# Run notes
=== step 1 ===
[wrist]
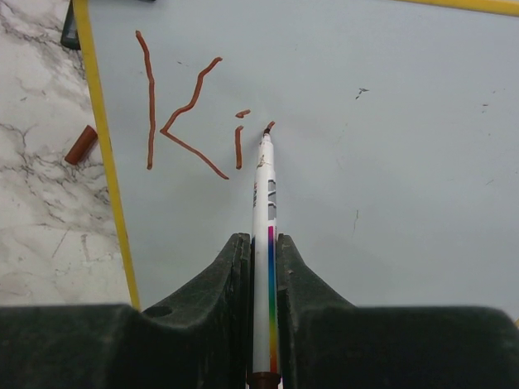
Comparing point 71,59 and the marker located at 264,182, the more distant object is point 71,59.
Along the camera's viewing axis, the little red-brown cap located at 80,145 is 36.1 centimeters out.
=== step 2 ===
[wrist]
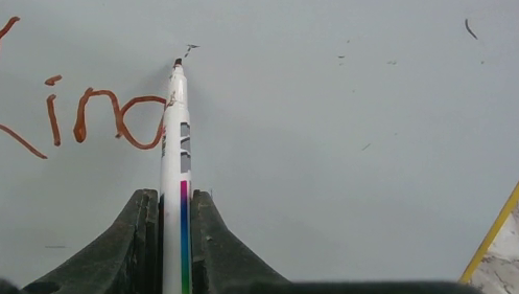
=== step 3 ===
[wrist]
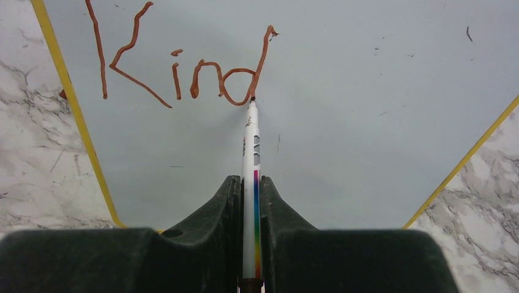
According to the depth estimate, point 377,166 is 25.3 centimeters from the camera.
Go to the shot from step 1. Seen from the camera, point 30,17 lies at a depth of 40.5 centimeters.
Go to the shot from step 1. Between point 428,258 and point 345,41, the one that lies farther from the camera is point 428,258.
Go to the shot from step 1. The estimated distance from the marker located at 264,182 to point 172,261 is 12.6 centimeters.
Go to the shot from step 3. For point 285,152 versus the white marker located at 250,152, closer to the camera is the white marker located at 250,152.
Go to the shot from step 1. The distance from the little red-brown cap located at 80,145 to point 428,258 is 33.2 centimeters.
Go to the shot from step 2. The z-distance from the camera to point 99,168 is 22.3 centimeters.
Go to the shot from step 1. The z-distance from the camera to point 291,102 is 18.9 centimeters.
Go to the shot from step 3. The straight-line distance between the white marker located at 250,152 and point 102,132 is 13.0 centimeters.
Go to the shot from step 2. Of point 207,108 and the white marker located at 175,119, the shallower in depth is the white marker located at 175,119.
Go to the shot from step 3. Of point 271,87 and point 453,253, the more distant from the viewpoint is point 453,253.
